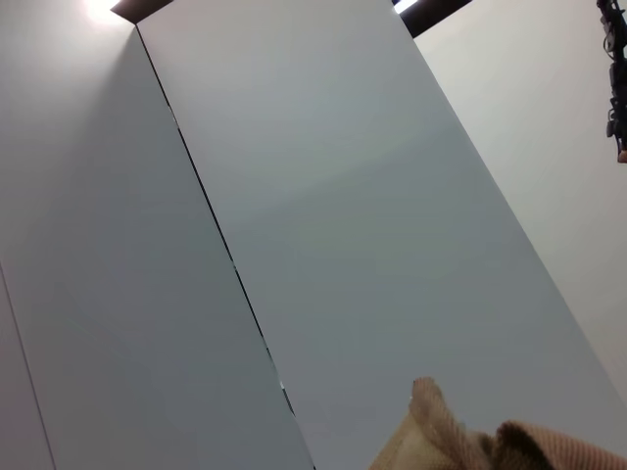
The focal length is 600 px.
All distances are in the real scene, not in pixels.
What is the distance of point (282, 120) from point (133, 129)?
0.242m

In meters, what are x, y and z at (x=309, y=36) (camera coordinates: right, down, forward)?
(0.004, -0.338, 1.007)

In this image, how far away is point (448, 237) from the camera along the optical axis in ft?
3.005

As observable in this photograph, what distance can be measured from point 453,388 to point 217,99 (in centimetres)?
61.9

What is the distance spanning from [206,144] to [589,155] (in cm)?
161.9

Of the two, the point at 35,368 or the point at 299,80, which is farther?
the point at 299,80

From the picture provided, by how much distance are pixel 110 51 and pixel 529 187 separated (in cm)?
167.3

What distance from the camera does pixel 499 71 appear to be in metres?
2.279

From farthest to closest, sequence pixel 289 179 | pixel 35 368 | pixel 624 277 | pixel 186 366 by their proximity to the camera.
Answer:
1. pixel 624 277
2. pixel 289 179
3. pixel 186 366
4. pixel 35 368

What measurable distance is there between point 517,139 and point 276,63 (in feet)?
4.832

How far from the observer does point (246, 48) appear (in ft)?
3.415

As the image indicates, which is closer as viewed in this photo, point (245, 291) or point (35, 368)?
point (35, 368)

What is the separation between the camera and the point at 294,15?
101.9 centimetres

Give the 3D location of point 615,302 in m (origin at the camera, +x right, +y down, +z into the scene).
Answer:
(1.069, 0.223, 2.085)

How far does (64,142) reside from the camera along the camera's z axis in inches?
30.64

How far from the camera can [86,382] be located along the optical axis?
62.8 centimetres

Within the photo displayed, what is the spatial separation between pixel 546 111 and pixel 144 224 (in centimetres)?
180.5

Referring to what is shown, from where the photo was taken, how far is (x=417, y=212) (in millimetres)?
932

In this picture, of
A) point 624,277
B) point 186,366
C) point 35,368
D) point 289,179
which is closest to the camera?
point 35,368

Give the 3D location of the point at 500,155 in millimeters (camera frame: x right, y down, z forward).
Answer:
(725, -310, 2250)

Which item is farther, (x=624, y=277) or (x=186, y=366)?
(x=624, y=277)

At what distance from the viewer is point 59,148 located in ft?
2.502

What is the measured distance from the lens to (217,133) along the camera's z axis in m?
1.043
